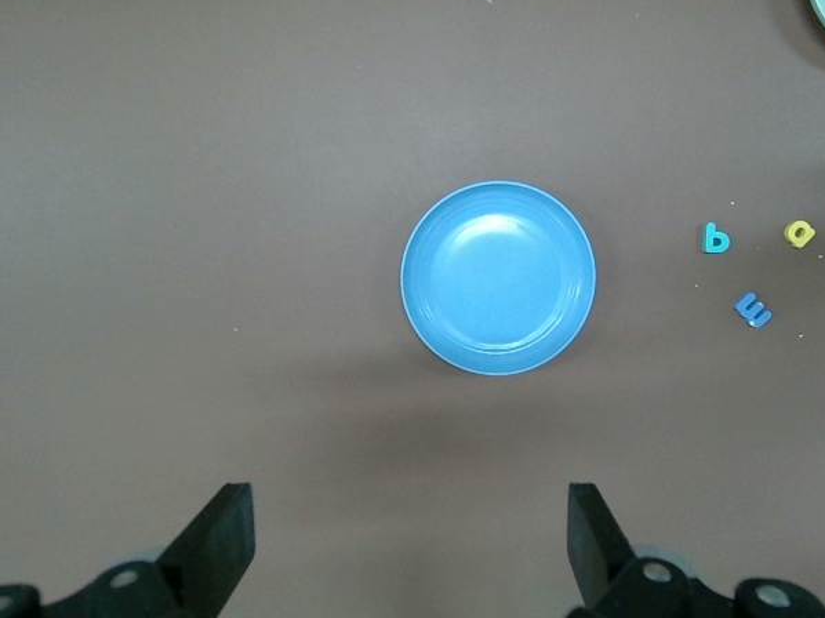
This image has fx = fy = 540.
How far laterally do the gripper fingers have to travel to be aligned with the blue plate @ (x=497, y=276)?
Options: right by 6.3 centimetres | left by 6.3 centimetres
right by 6.3 centimetres
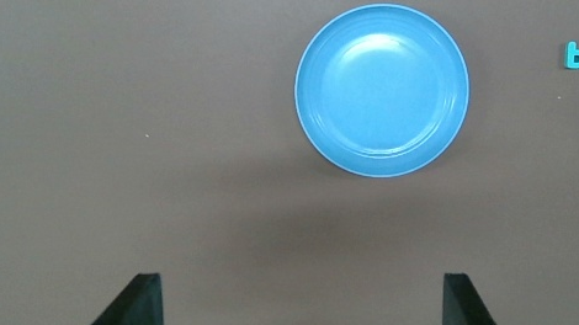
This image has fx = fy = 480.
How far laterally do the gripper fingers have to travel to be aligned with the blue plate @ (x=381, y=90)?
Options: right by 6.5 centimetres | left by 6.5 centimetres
right by 6.5 centimetres
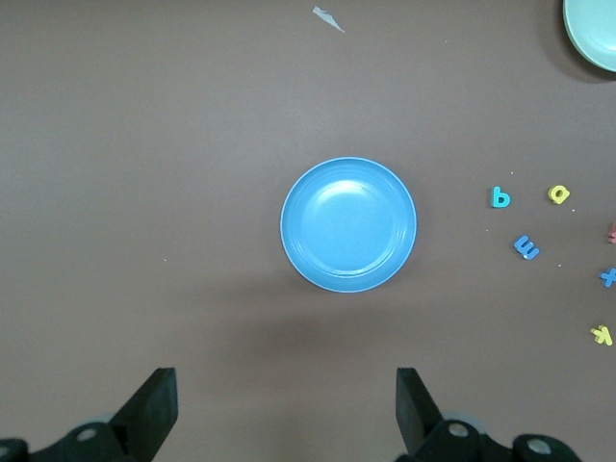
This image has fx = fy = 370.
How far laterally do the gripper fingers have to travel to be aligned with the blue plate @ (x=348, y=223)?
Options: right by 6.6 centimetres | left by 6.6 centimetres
right by 6.6 centimetres
